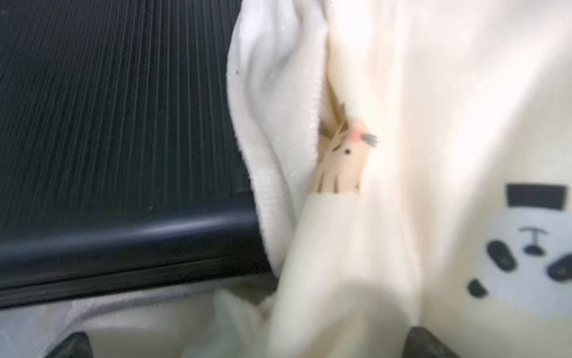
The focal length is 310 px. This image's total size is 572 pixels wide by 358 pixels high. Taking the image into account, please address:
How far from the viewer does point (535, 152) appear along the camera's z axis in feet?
0.276

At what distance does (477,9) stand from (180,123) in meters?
0.111

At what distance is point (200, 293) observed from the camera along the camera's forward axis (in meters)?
0.156

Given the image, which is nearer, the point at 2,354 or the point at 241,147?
the point at 241,147

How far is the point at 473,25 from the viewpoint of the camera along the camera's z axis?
0.097 metres

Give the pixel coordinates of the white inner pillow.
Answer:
[278,74]

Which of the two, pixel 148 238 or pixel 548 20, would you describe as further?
pixel 148 238

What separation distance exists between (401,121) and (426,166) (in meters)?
0.015

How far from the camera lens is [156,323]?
149 millimetres

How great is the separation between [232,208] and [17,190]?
0.090 m

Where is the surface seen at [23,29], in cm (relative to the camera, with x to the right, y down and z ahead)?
(-15.2, -8.1, 15.7)

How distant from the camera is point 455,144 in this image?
9.3 centimetres

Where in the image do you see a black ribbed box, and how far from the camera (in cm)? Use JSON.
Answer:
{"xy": [72, 74], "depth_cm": 14.3}

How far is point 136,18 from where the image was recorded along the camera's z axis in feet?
0.532

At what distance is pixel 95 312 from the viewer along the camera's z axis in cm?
14.9

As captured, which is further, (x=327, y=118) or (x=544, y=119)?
(x=327, y=118)

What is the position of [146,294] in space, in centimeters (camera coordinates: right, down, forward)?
(-7.2, 5.5, 15.4)

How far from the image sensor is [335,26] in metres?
0.110
